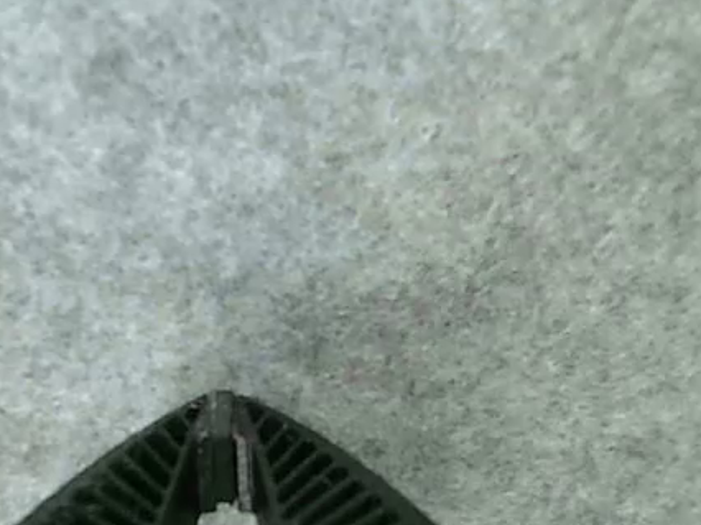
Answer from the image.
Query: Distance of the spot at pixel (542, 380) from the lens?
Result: 12.6 cm
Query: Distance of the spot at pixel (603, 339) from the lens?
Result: 12.6 cm
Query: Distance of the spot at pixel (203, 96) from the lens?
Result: 10.3 cm
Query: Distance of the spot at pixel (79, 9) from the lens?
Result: 9.7 cm
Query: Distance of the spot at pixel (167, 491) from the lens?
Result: 9.7 cm
